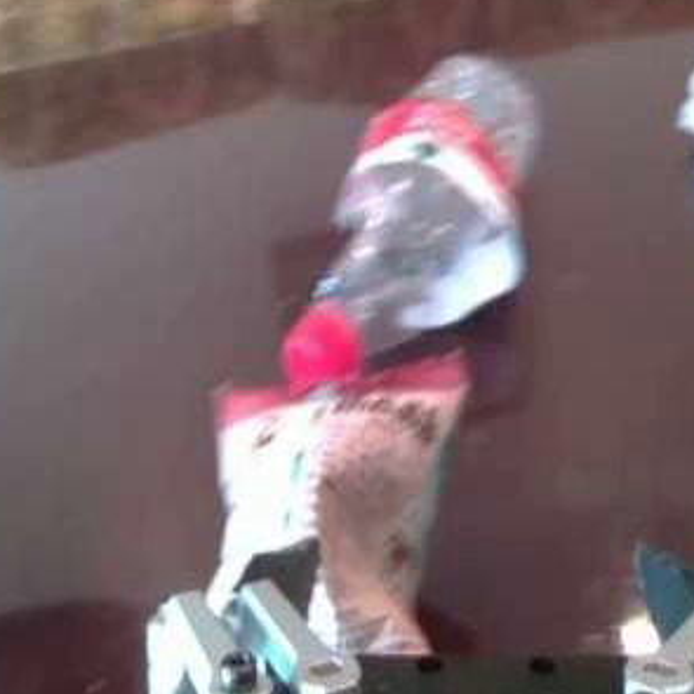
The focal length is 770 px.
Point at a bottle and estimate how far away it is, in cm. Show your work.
Pixel: (438, 170)
Endpoints: (390, 348), (496, 61)
Size in the image = √((496 − 390)² + (348 − 61)²) = 306 px
Actual size ≈ 16.6 cm
Distance = focal length × actual size / size in the image = 770 × 16.6 / 306 = 41.8 cm
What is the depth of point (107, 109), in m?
0.688
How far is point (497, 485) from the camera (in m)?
0.309
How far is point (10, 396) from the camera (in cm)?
39.1
